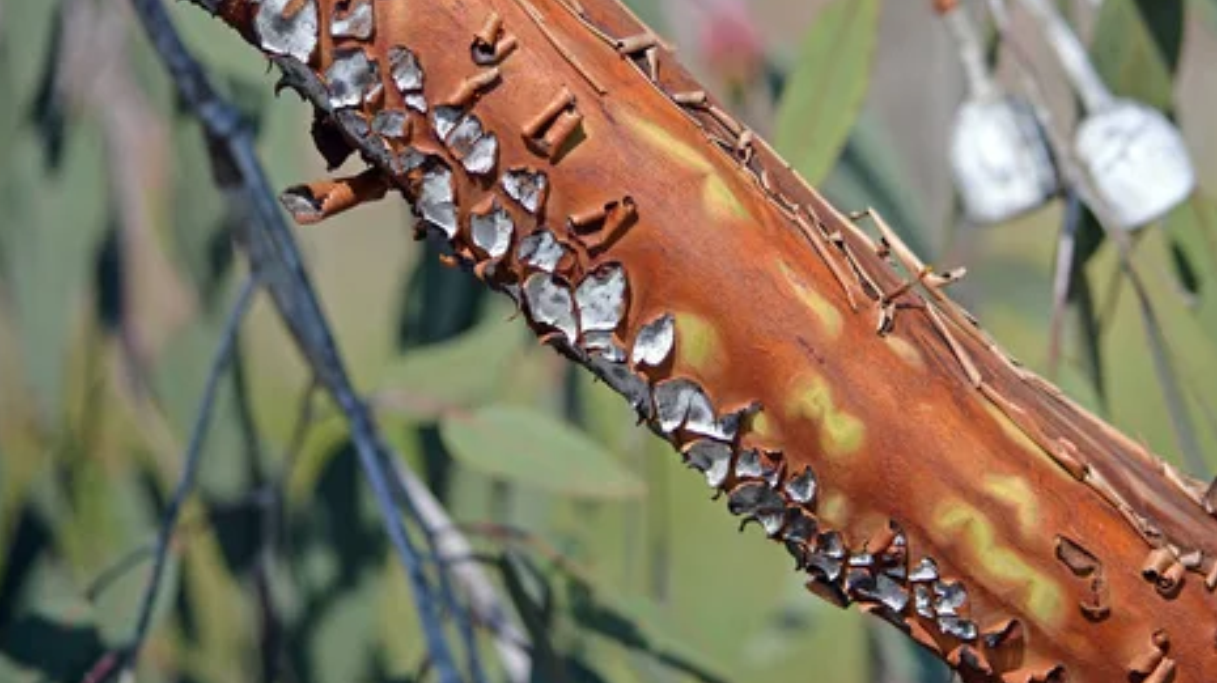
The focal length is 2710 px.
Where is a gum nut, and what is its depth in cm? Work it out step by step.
Position in the image: (1134, 163)
Endpoints: (1103, 111), (1165, 213)
Apparent size = √((1165 - 1103)² + (213 - 111)²) = 119 px
Actual size ≈ 2.2 cm
Depth = focal length × actual size / apparent size = 2710 × 2.2 / 119 = 50.1 cm
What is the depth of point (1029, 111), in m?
0.517
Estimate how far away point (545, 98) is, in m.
0.374
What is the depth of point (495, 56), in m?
0.372
